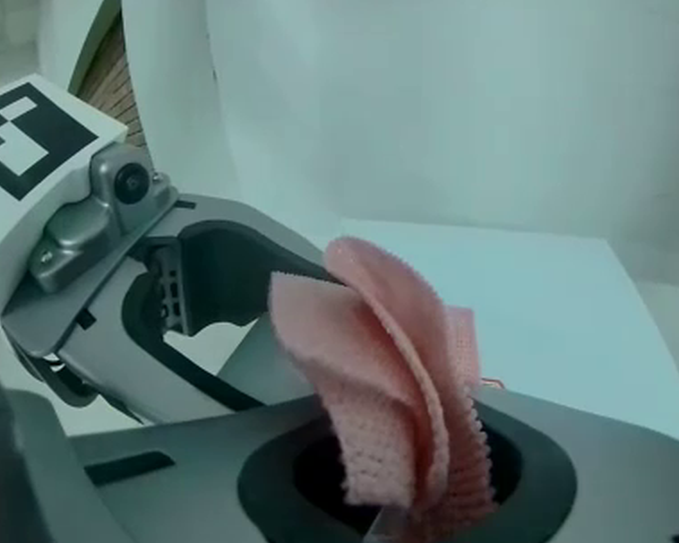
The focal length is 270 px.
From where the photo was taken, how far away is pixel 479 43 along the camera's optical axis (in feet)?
0.781

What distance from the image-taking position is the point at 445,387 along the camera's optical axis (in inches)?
3.05

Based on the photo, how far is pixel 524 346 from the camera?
0.394 feet

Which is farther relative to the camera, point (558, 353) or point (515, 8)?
point (515, 8)

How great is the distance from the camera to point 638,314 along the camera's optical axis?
0.321ft

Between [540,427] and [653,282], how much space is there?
46.8 centimetres

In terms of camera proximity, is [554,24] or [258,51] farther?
[258,51]

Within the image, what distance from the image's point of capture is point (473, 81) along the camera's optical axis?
27.1 centimetres

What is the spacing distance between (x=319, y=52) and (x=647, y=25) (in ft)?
1.554

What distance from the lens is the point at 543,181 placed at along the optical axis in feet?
0.942

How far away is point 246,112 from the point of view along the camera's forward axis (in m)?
0.485

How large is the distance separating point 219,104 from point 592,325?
457mm

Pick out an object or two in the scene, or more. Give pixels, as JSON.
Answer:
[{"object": "cloth", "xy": [384, 384]}]

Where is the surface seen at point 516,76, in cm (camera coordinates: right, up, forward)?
(20.4, 24.5, 23.3)

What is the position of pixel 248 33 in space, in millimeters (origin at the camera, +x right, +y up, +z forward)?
(-186, 390, 377)

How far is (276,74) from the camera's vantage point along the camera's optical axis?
0.447 metres

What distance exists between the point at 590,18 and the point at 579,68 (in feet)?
0.211

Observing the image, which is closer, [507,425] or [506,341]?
[507,425]
